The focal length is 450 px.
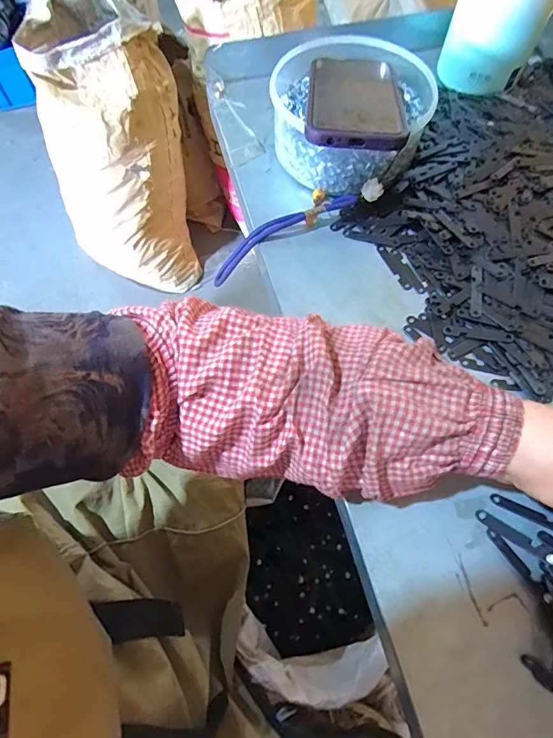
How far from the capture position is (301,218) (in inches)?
16.03

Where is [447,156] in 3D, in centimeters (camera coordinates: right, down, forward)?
(16.8, -20.9, 43.9)

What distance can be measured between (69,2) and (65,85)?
1.217 ft

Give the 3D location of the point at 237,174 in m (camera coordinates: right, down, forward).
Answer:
(-0.040, -0.197, 0.453)

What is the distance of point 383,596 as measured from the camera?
284 mm

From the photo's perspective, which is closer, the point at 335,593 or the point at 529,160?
the point at 529,160

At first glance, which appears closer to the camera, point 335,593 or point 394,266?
point 394,266

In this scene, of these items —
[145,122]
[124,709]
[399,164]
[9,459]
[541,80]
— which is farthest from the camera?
[145,122]

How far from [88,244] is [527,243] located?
136.3 cm

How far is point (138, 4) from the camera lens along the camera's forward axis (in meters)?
1.235

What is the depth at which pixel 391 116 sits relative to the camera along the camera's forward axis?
1.176ft

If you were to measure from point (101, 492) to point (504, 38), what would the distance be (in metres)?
0.615

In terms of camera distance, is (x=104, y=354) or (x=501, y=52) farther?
(x=501, y=52)

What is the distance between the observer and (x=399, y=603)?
0.282 m

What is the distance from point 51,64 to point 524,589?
3.956ft

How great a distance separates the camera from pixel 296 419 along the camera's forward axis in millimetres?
270

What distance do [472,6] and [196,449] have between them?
50.7cm

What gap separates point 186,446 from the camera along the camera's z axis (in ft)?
0.941

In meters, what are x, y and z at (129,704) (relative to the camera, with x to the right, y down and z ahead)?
(-0.113, 0.257, 0.342)

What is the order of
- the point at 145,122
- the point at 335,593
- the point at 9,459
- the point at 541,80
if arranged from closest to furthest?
the point at 9,459 < the point at 541,80 < the point at 335,593 < the point at 145,122

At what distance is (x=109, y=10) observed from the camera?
118.0 centimetres

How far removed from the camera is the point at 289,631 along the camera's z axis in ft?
2.026

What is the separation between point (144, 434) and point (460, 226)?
0.325 meters
